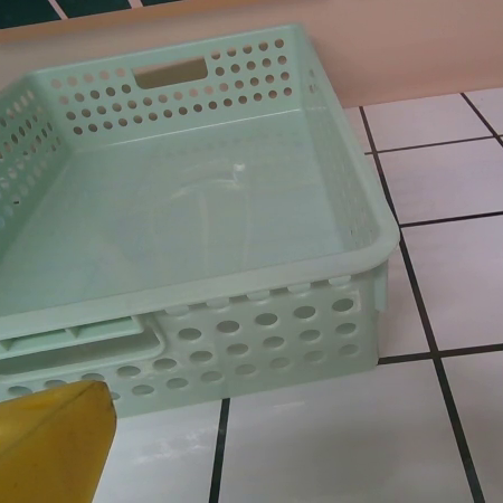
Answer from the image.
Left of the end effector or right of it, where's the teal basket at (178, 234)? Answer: left
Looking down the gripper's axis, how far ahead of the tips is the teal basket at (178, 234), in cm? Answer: Around 21 cm forward.
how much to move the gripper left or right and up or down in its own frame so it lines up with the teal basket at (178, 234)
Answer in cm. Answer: Go 10 cm left and 6 cm down.
